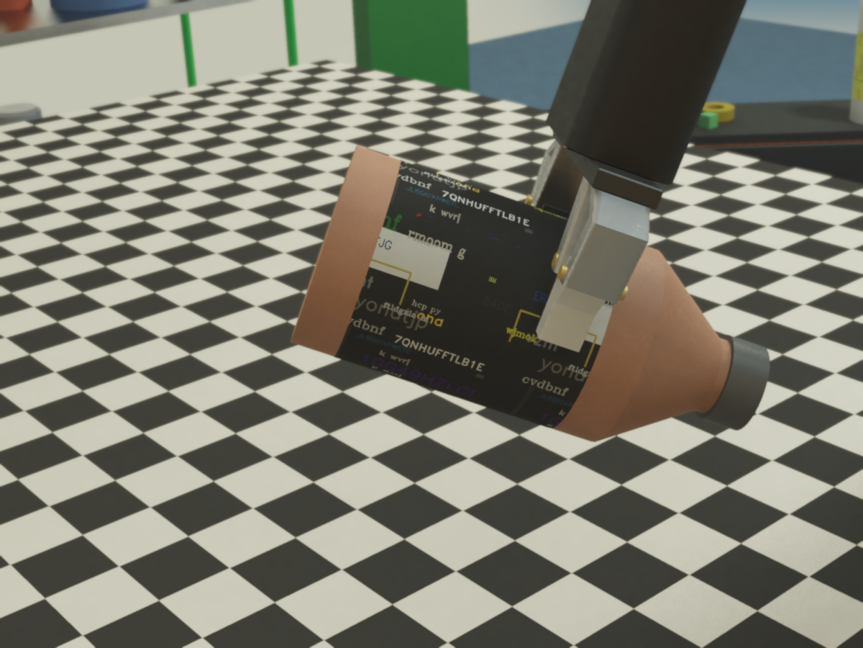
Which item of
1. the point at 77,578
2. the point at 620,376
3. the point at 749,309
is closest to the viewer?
the point at 620,376

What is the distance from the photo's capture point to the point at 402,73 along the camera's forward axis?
274.0cm

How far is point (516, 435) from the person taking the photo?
1.956 feet

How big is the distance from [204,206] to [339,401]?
0.33 m

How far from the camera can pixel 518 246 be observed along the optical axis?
0.41 m

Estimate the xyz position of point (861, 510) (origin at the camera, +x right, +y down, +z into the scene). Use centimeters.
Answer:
(17.2, 7.5, 52.8)

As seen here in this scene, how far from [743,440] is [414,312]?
238 millimetres

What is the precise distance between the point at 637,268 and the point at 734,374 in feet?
0.17

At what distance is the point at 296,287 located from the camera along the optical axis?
0.78 m

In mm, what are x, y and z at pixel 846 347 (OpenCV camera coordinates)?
(212, 12, 670)

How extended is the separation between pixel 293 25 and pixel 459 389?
118.7cm

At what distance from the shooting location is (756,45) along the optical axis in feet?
18.46

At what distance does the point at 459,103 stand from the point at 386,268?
79.3cm

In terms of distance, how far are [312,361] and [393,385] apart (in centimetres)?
5.3

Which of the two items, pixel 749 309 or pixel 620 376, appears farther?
pixel 749 309

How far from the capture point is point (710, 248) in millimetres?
809

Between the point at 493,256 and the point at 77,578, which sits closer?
the point at 493,256

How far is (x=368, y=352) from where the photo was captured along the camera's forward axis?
1.361 ft

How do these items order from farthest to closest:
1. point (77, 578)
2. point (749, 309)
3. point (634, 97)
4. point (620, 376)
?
point (749, 309) → point (77, 578) → point (620, 376) → point (634, 97)

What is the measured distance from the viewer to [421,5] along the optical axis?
2722mm

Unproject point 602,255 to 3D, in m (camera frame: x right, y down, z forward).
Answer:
(0.048, -0.019, 0.368)

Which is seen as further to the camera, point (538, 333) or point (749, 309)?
point (749, 309)

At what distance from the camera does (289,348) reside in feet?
2.28
